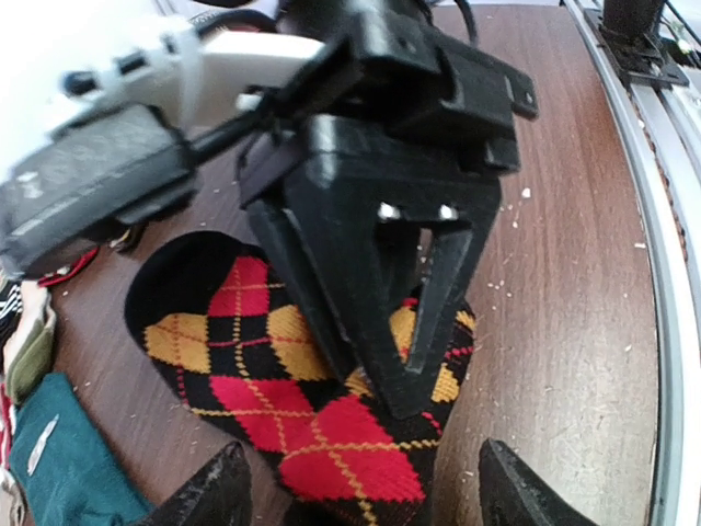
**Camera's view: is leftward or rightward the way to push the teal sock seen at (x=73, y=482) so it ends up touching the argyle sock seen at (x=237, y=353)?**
rightward

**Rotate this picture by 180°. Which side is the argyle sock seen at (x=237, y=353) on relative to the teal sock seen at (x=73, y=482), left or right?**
left

